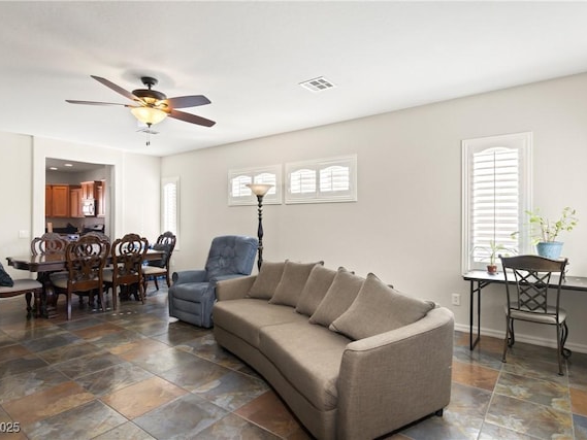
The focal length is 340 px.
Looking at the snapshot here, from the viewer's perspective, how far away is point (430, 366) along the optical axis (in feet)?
6.91

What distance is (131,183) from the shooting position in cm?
730

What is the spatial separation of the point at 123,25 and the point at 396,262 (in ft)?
12.5

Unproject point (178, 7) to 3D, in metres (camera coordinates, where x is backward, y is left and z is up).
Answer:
(-2.34, 0.78, 1.45)

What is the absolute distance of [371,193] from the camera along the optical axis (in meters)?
4.71

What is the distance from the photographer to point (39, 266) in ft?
14.1

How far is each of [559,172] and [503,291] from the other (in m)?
1.35

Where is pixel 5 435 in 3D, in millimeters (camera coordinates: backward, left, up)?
(-2085, 1759, -1317)

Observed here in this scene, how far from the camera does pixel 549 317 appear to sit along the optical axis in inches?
117

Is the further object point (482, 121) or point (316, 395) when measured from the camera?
point (482, 121)

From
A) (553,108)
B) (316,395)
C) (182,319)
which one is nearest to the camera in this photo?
(316,395)

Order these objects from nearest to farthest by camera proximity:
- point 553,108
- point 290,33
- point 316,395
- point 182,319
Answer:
1. point 316,395
2. point 290,33
3. point 553,108
4. point 182,319

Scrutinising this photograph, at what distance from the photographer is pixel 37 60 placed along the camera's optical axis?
10.0ft

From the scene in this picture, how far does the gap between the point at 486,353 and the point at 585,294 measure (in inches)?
44.4

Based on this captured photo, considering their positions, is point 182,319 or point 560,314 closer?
point 560,314

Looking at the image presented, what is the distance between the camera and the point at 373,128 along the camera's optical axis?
472cm

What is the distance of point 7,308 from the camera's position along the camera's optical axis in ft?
16.4

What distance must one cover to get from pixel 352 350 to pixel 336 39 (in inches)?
92.7

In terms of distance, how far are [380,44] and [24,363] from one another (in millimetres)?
4213

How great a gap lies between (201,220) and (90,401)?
4750mm

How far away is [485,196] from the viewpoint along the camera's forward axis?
3868mm

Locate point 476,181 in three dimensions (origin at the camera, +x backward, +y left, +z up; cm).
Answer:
(-392, -208, 44)

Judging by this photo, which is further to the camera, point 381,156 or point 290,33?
point 381,156
